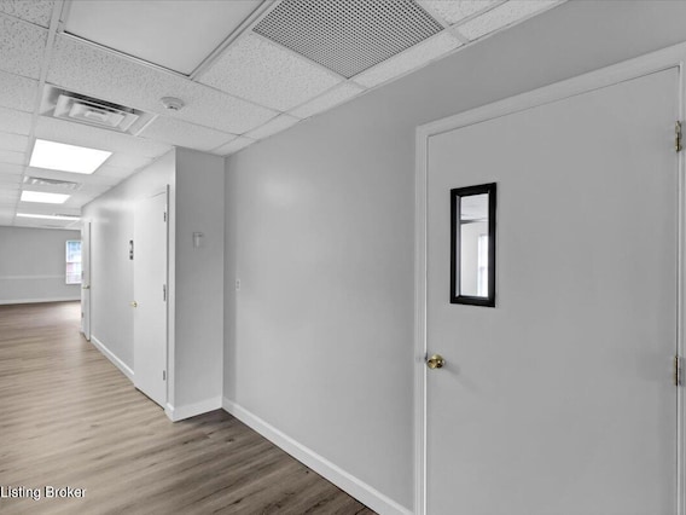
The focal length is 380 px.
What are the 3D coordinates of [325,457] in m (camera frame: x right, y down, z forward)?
(-0.12, 1.40, 2.66)

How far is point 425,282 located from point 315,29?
1325 mm

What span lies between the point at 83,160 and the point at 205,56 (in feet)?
9.61

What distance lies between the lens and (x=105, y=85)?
223 cm

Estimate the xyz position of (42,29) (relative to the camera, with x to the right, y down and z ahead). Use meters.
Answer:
(-1.35, -1.02, 1.69)

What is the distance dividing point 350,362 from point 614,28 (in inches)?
82.1

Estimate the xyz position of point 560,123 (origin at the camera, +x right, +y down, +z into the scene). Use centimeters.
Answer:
(88, -54, 155)

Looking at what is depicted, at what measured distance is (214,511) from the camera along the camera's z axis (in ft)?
7.47

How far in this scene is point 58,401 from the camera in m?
3.92

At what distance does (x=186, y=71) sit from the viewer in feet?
6.89

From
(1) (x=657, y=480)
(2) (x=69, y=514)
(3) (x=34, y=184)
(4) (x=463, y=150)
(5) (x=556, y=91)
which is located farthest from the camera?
(3) (x=34, y=184)

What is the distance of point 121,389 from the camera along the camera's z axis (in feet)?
14.2

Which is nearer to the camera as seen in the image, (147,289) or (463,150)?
(463,150)

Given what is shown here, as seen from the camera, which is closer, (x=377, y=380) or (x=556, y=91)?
(x=556, y=91)

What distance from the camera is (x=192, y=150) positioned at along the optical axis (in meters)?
3.61

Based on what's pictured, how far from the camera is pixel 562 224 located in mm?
1540

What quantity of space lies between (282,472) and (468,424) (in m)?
1.54

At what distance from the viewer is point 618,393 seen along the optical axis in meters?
1.40

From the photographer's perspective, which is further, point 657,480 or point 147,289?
point 147,289

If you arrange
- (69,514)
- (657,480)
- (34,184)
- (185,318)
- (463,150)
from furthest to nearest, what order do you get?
1. (34,184)
2. (185,318)
3. (69,514)
4. (463,150)
5. (657,480)

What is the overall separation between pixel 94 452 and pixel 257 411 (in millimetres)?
1255

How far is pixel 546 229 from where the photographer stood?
1.58 metres

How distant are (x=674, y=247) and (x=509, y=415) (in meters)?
0.91
